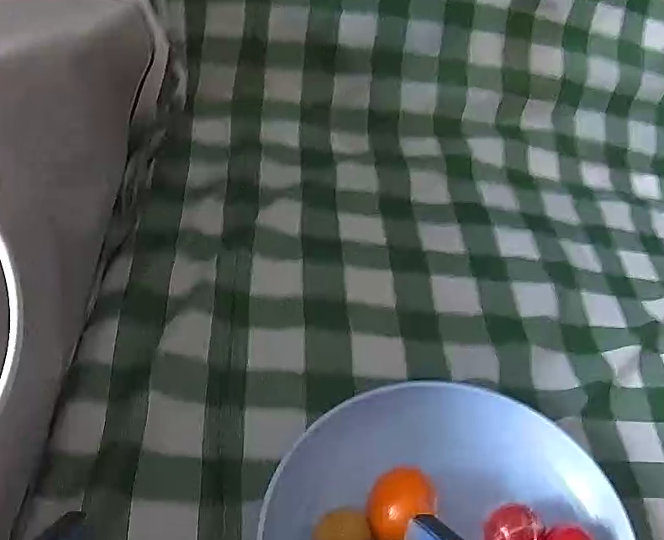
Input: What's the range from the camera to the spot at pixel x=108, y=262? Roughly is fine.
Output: Looks like 370 mm.
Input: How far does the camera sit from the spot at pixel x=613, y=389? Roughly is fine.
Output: The spot at pixel x=613, y=389 sits about 373 mm away.
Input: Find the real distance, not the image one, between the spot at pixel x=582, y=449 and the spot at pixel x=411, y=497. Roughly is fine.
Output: Somewhere around 135 mm.
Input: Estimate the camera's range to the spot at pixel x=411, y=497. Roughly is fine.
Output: It's 260 mm away.
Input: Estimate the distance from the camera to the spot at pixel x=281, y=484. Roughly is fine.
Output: Around 260 mm.
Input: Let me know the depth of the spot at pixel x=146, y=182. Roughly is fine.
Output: I'd estimate 433 mm.
